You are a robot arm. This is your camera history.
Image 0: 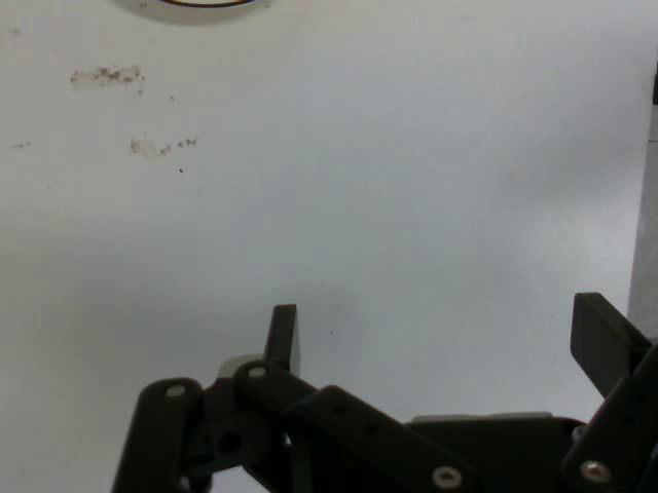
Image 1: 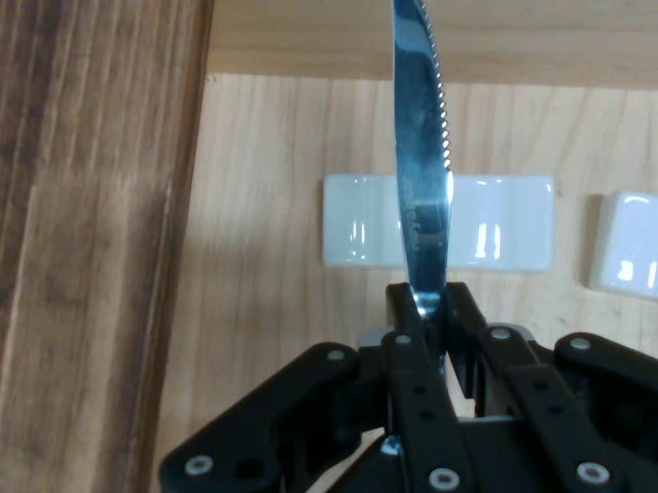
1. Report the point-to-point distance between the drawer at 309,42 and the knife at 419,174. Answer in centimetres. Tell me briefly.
Approximately 12.3 cm.
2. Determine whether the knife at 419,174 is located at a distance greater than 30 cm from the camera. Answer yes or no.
no
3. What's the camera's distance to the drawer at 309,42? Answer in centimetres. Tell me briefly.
Somewhere near 27.8 cm.
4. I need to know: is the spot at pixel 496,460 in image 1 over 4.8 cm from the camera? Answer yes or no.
yes
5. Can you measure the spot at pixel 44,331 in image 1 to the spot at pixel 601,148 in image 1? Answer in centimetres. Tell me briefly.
They're about 24.4 cm apart.
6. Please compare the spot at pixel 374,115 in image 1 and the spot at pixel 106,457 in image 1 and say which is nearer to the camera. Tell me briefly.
The spot at pixel 106,457 in image 1 sits closer.
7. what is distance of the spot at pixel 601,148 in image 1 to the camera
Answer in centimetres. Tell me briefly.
28.8 cm, roughly.
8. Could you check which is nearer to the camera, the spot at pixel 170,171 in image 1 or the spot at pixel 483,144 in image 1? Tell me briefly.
The spot at pixel 170,171 in image 1, it seems.
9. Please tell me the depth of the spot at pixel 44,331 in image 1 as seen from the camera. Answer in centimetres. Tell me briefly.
I'd estimate 20.2 cm.
